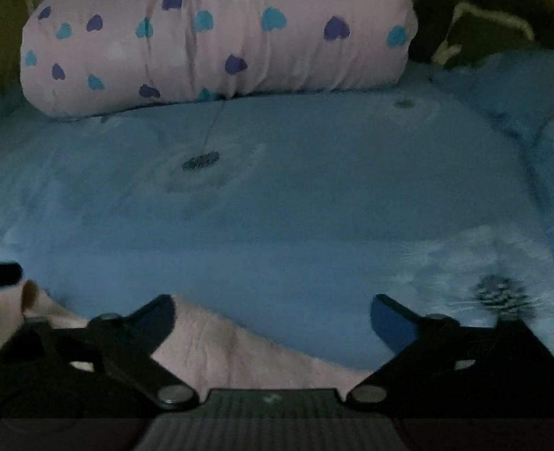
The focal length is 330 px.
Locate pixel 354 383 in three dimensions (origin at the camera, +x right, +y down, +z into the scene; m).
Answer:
(0.041, 0.083, 0.157)

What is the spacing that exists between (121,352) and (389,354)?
0.528 feet

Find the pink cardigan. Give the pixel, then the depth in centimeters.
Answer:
[215,345], 18.4 centimeters

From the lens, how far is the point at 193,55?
0.508 m

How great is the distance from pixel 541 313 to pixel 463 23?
0.794 metres

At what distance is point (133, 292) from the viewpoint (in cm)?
24.2

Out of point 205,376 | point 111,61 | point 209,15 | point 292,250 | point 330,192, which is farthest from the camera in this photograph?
point 111,61

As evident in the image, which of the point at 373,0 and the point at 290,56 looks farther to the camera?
the point at 290,56

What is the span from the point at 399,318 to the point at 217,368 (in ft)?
0.371

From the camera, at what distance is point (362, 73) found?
51.7cm

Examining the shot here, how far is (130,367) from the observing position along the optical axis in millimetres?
63

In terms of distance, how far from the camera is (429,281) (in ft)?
0.713

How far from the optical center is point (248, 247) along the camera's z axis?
0.262 meters

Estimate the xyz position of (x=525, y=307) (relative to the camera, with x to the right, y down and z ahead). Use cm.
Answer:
(17.7, 5.9, 18.3)

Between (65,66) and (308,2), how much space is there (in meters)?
0.498

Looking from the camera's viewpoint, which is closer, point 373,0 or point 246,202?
point 246,202

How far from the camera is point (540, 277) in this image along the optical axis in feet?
0.650

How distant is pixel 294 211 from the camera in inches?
12.24
